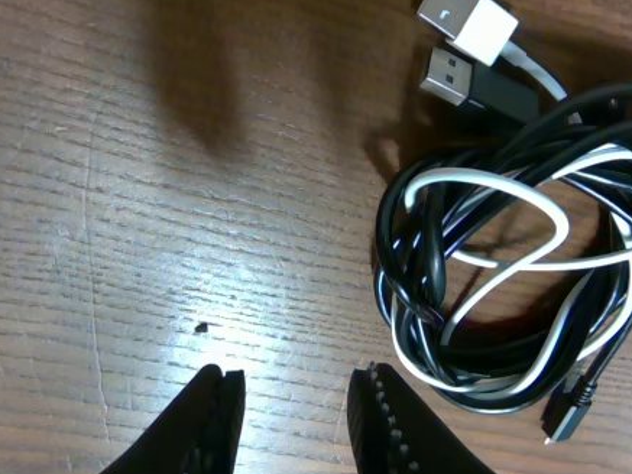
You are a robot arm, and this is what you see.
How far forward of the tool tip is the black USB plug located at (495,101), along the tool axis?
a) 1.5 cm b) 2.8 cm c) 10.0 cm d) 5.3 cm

d

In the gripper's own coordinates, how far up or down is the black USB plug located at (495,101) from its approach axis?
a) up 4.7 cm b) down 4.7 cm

a

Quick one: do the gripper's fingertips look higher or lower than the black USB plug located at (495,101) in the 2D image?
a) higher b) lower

b

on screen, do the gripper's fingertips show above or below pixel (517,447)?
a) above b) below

a

